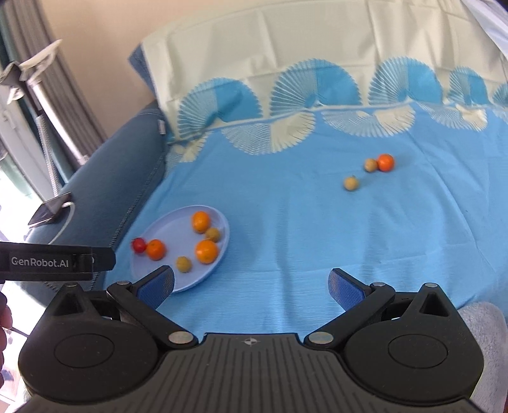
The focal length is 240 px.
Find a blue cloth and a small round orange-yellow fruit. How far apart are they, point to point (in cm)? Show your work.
Blue cloth: at (431, 220), depth ~ 29.2 cm
Small round orange-yellow fruit: at (207, 250), depth ~ 34.8 cm
Gap across the image ~ 34.7 cm
Depth gap = 34.8 - 29.2 = 5.6 cm
Total distance = sqrt(gap across the image**2 + depth gap**2) = sqrt(34.7**2 + 5.6**2) = 35.1 cm
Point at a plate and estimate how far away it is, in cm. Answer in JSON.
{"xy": [171, 228], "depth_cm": 43.7}
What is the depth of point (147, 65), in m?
0.596
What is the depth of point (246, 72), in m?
0.565
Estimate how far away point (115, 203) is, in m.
0.448
